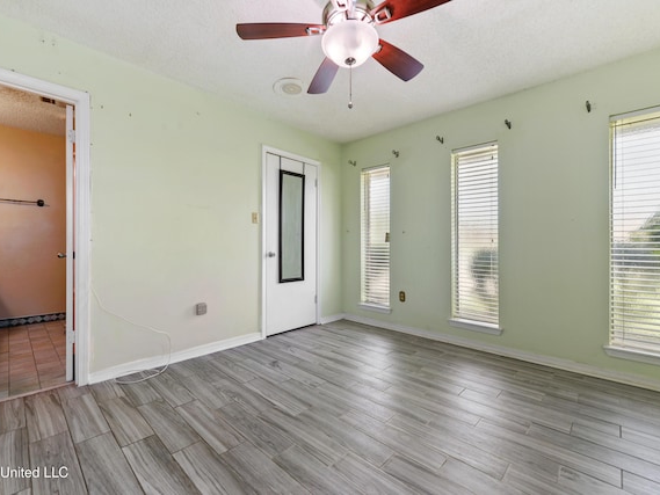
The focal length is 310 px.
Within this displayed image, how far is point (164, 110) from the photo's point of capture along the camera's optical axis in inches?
109

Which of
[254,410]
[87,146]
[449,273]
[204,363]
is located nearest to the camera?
[254,410]

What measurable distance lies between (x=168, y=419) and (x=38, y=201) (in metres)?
3.97

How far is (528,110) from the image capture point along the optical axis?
110 inches

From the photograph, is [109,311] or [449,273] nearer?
[109,311]

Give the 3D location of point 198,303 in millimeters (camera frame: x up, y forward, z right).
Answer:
(-540, 2999, -1264)

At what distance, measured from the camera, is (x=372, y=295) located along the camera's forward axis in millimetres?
4150

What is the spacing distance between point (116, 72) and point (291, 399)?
9.51ft

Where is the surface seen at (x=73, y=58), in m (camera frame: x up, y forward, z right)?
(1.41, 2.33, -1.90)

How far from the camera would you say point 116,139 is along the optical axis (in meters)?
2.52

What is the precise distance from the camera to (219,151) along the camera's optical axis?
3138 millimetres

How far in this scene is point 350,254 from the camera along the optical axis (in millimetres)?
4368

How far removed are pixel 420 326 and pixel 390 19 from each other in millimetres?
3033

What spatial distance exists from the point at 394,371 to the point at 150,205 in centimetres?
255

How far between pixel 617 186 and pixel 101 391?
4.27 m

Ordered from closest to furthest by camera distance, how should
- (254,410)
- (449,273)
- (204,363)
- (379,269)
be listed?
(254,410) → (204,363) → (449,273) → (379,269)

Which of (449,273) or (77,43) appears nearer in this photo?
(77,43)

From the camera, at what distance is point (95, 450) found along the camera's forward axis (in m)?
1.64

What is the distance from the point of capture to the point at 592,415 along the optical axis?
6.23ft

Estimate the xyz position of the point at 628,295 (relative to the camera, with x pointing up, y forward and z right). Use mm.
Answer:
(-380, 2375, 2378)

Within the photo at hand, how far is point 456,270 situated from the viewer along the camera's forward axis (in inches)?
131

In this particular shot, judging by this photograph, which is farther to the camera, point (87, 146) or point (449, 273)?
point (449, 273)

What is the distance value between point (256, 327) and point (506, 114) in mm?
3401
